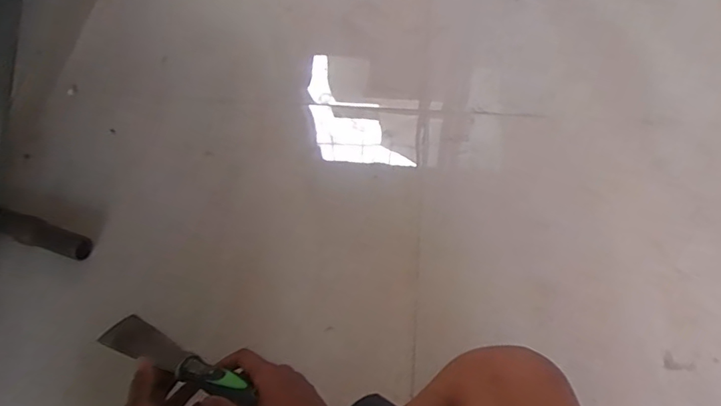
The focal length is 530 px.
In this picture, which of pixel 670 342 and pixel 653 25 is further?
pixel 653 25

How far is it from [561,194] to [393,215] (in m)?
0.269

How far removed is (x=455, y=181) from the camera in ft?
2.735

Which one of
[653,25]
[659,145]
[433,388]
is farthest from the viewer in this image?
[653,25]

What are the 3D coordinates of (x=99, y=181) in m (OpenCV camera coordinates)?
(-0.482, -0.039, 1.014)

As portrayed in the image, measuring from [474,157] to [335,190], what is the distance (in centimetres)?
23.2

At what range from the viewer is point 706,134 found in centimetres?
87.5

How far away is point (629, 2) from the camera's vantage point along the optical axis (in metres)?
1.037

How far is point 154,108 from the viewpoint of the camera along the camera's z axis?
1.014 metres

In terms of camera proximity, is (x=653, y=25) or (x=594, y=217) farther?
(x=653, y=25)

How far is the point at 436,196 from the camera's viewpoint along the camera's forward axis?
81.9 centimetres

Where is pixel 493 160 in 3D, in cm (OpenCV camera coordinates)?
(21.8, -6.8, 86.1)

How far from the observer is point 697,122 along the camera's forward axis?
0.891 m

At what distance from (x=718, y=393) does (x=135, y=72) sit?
1039mm

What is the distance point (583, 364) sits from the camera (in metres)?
0.685

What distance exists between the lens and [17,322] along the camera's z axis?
0.724 meters

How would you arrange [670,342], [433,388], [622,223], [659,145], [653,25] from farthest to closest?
[653,25] → [659,145] → [622,223] → [670,342] → [433,388]

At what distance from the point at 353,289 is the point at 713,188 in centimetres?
58.7

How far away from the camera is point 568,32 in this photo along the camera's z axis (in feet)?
3.310

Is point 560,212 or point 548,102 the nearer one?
point 560,212

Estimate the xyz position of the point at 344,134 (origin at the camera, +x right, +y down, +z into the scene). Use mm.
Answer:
(-25, -112, 887)

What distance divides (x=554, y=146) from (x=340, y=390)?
0.526 meters

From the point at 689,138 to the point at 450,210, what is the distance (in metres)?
0.436
